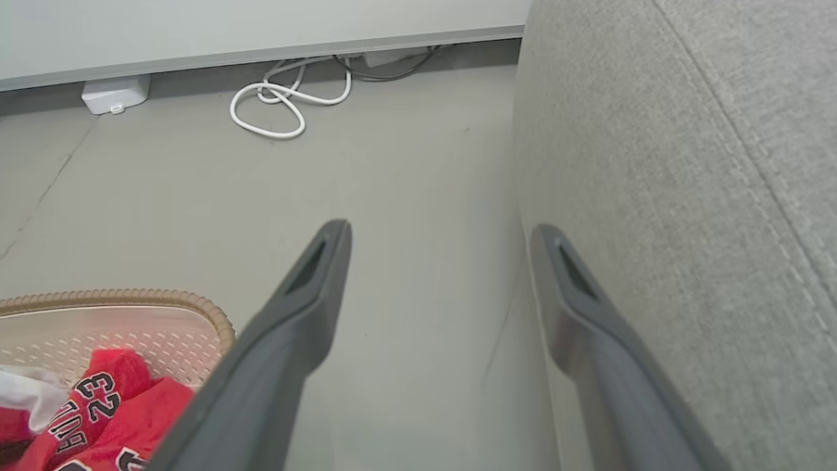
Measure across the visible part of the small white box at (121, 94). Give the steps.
Actual span ≈ 9.9 cm
Edges: (83, 100), (148, 91)
Span in pixels = √((148 − 83)² + (100 − 91)²) = 66 px
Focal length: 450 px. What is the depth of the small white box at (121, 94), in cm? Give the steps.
Distance from the camera = focal length × actual span / span in pixels = 450 × 9.9 / 66 = 67.5 cm
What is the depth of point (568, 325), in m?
0.078
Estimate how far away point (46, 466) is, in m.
0.264
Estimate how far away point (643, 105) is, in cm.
18.5
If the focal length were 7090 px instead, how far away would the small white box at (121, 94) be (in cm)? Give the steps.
Distance from the camera = focal length × actual span / span in pixels = 7090 × 9.9 / 66 = 1063.5 cm
